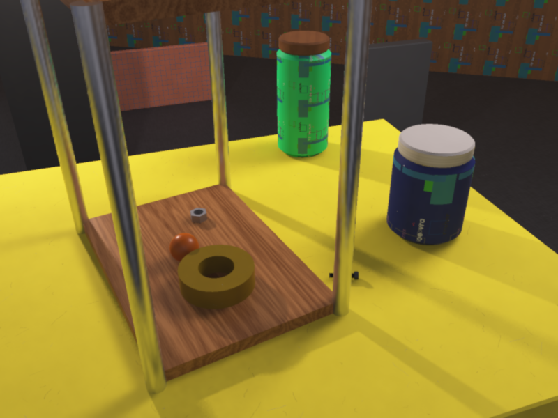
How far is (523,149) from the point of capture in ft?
7.770

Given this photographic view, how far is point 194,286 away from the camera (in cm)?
46.4

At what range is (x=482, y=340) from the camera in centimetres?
45.1

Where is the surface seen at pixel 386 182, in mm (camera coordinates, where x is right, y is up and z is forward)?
(130, 32, 676)

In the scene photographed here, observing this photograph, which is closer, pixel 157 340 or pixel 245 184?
pixel 157 340

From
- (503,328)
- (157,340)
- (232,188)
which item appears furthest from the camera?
(232,188)

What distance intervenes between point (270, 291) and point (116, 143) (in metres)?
0.228

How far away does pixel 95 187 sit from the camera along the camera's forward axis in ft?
2.205

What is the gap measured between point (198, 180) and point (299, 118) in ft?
0.490

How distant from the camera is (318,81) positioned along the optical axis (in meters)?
0.680

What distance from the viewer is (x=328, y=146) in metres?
0.764

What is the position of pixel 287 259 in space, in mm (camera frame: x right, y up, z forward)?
(8, -48, 527)

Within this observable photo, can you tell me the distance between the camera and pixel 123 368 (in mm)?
430

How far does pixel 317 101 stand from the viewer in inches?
27.27

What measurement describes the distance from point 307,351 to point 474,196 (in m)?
0.317

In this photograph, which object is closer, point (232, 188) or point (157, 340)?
point (157, 340)

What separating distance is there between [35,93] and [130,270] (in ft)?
4.741
